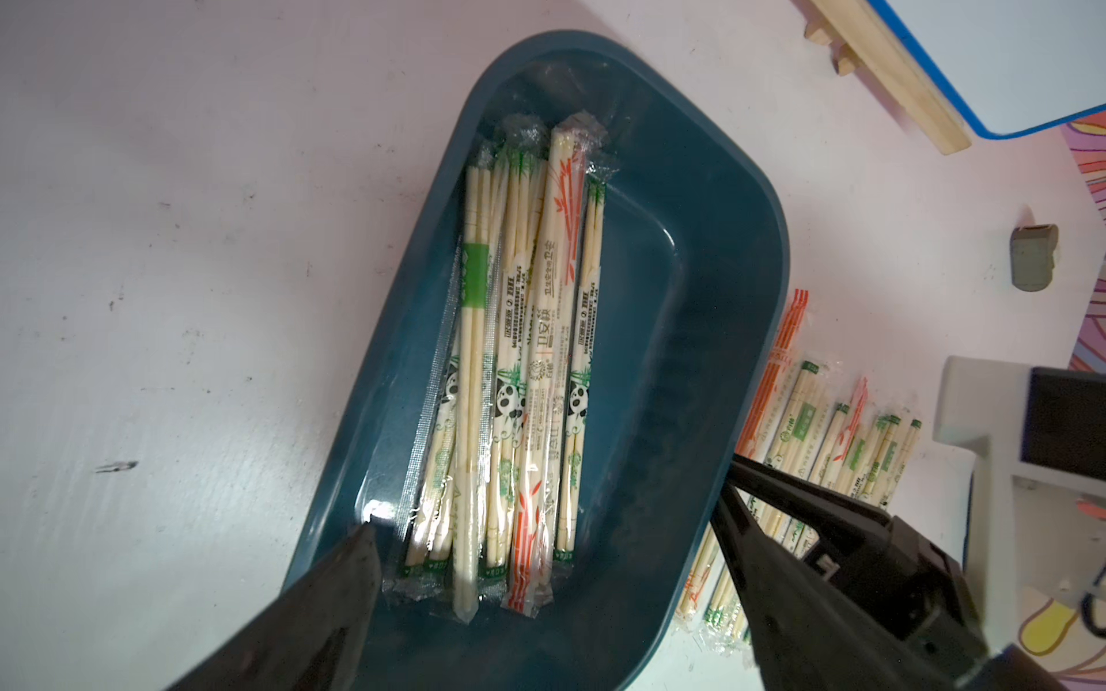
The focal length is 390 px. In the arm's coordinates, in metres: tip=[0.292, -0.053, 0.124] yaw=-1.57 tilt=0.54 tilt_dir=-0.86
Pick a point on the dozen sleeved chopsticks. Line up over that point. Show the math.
Dozen sleeved chopsticks: at (527, 359)
Spot straight below the gripper: (467, 428)
Gap right in the image ≈ 0.033 m
Gap up in the image ≈ 0.028 m
Image right, in the arm's axes = (cos(yaw), sin(yaw)) = (cos(-1.57), sin(-1.57)) = (0.001, -1.000)
Image up, in the arm's axes = (-sin(yaw), cos(yaw)) = (1.000, 0.001)
Move = gap right · image right + gap up · image up = 0.033 · (0.001, -1.000) + 0.028 · (1.000, 0.001) = (0.028, -0.033) m
Goal = tip + move = (0.292, -0.053) + (0.028, -0.033) = (0.320, -0.086) m
Distance to move = √(0.028² + (-0.033)²) = 0.043 m
Already lined up (within 0.02 m)? 0.043 ≥ 0.02, so no
